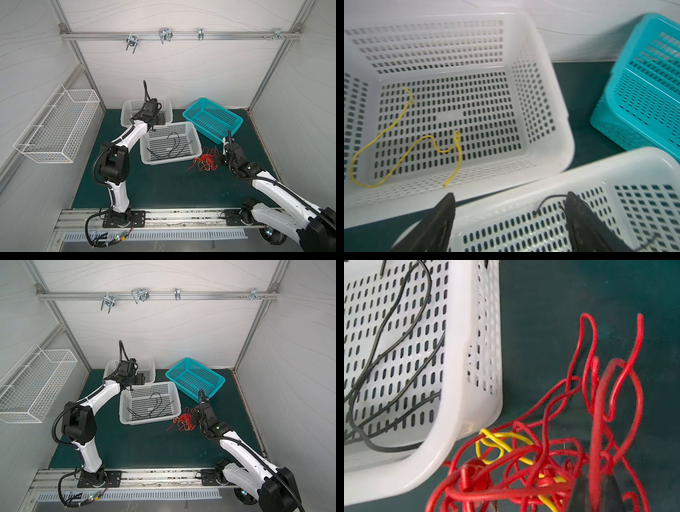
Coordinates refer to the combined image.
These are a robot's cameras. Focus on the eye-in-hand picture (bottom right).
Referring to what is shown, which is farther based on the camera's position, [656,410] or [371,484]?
[656,410]

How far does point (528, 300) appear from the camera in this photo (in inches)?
11.06

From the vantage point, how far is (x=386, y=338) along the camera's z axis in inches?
13.85

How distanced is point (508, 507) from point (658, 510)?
11.3 centimetres

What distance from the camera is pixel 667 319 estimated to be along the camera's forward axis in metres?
0.213

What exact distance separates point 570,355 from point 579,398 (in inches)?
1.42

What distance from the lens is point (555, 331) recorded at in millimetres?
261

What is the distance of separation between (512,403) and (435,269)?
0.571ft

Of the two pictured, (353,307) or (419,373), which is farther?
(353,307)

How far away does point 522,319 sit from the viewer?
11.03 inches

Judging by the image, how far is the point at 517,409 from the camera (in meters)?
0.266

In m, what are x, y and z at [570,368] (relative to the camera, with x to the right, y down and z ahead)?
(0.049, -0.014, 0.245)

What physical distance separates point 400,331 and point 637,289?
0.246m

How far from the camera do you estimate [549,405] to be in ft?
0.805

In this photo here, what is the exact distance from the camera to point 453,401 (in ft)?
0.545

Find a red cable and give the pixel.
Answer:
(595, 426)

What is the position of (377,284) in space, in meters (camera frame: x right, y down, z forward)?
(-0.149, -0.112, 0.377)

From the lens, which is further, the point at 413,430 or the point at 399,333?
the point at 399,333
